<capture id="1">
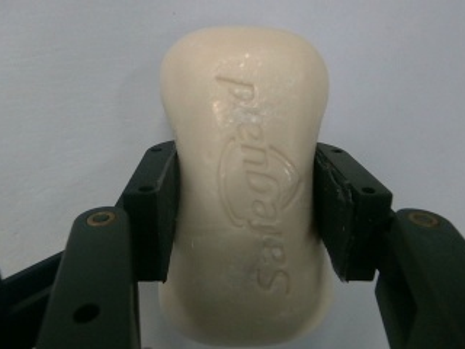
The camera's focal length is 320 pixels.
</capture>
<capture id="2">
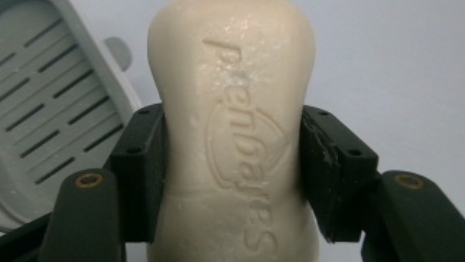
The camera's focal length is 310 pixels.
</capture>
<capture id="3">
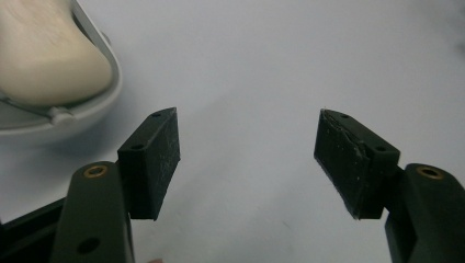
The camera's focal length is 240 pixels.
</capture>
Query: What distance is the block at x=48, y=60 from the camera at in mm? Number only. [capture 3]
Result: 115
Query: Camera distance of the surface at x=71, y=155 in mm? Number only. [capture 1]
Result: 111
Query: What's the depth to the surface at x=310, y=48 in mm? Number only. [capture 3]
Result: 237
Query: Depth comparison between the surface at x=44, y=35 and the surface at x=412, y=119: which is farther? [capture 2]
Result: surface at x=412, y=119
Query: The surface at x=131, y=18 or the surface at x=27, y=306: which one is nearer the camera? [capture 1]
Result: surface at x=27, y=306
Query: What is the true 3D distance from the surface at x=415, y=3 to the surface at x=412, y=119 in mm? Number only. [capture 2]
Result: 90
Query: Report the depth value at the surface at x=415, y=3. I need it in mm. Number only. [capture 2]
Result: 245
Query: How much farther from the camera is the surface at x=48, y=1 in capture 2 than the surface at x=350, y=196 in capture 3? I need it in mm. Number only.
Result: 67
